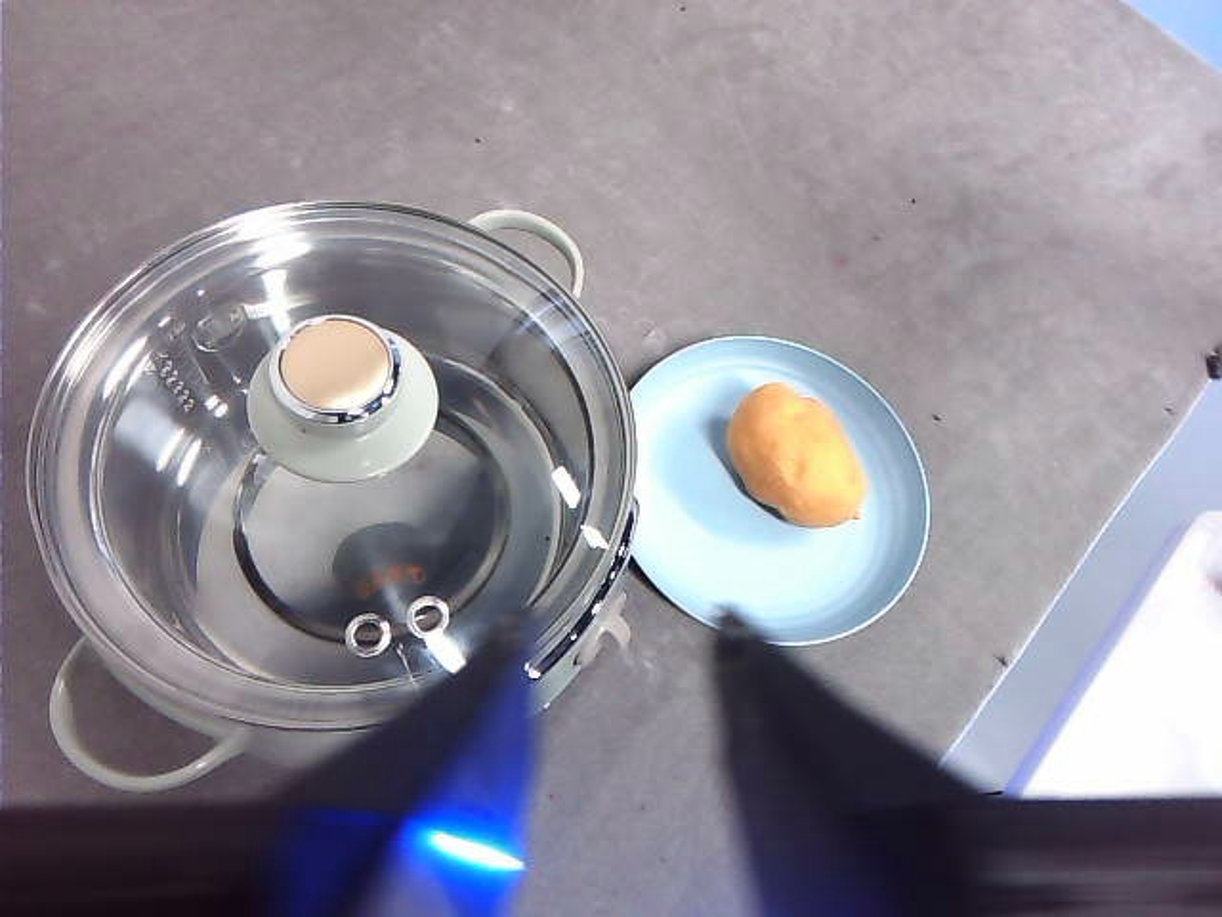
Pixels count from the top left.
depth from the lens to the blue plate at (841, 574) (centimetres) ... 52.5
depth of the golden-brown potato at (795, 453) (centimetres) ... 49.9
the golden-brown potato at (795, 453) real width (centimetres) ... 6.8
